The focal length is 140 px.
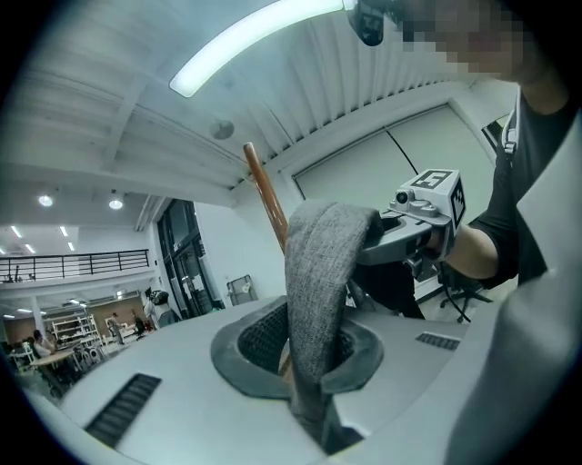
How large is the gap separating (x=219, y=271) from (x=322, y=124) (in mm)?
3096

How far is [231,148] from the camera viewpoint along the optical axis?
4.882 feet

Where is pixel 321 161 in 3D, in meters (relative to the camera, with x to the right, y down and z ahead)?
(0.481, -1.107, 2.014)

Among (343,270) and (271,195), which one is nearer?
(343,270)

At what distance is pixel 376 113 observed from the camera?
1.48 metres

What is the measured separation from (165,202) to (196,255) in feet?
7.07

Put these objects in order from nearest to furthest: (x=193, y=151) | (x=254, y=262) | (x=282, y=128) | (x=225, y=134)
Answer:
(x=225, y=134), (x=193, y=151), (x=282, y=128), (x=254, y=262)

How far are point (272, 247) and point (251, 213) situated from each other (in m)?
0.68

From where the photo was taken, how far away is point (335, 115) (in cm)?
153.7

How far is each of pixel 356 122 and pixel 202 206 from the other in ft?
10.80

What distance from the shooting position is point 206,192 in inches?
70.10

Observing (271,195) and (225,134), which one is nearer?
(271,195)

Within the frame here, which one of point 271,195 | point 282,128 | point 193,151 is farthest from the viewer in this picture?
point 282,128

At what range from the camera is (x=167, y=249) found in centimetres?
359.0

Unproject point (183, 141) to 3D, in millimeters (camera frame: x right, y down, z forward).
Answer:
(-1115, -930, 1050)

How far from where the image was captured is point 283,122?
4.628 feet

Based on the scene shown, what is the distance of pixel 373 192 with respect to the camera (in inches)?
70.02

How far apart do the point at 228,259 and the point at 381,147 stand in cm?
322.3

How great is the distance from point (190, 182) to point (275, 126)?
4.312ft

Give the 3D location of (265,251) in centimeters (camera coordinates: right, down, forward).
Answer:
(-41.8, 32.7, 217.0)

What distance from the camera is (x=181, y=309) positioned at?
3.46 metres

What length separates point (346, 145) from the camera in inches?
73.75

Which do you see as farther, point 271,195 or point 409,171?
point 409,171
